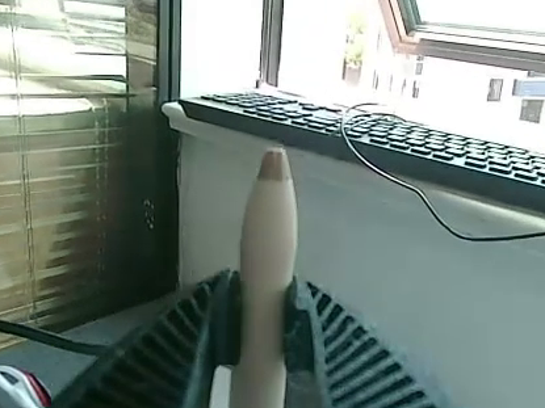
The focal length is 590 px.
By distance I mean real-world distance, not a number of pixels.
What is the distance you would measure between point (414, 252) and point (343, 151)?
0.371ft

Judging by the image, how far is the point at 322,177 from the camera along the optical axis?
0.566 metres

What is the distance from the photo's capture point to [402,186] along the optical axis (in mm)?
471

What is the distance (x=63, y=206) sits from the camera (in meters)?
0.733

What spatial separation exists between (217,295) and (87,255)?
2.269ft

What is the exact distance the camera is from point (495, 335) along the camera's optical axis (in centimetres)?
50.0

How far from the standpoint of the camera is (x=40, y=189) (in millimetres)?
707

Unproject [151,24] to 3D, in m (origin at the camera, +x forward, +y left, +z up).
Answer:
(0.748, 0.153, 0.228)

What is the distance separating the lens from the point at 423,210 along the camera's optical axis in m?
0.481

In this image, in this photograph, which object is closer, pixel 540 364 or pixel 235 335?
pixel 235 335

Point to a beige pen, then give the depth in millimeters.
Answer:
(265,256), 125 millimeters

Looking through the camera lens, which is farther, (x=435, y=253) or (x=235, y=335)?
(x=435, y=253)

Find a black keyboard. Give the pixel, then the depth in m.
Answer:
(414, 142), 0.514 m

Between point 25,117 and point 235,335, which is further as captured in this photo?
point 25,117

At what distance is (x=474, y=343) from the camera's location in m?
0.518

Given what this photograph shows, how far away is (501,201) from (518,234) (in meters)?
0.031

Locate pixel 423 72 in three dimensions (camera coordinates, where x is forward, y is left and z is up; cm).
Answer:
(101.5, -26.4, 22.9)

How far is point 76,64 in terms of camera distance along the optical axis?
697 millimetres

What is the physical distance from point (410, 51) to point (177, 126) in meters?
0.492
